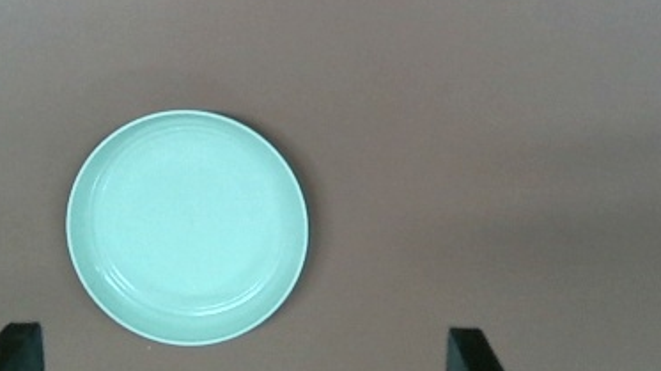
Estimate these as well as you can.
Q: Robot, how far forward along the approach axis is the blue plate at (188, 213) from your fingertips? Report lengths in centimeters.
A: 41 cm.
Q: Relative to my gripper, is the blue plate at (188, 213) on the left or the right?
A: My answer: left.
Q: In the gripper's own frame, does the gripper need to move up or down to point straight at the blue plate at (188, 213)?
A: It's down in the gripper's frame.
